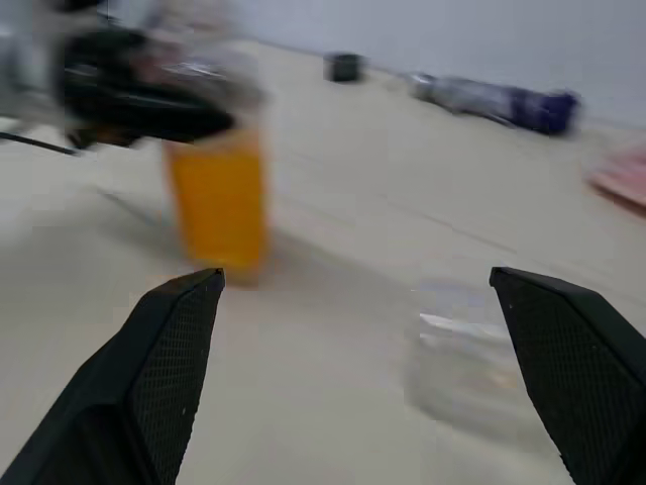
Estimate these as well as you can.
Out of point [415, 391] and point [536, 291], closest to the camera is point [536, 291].
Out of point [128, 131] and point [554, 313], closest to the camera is point [554, 313].
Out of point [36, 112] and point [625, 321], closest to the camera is point [625, 321].
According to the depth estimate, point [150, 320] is 69 mm from the camera.
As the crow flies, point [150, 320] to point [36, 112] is 237 mm.
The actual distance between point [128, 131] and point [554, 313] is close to 218 mm.
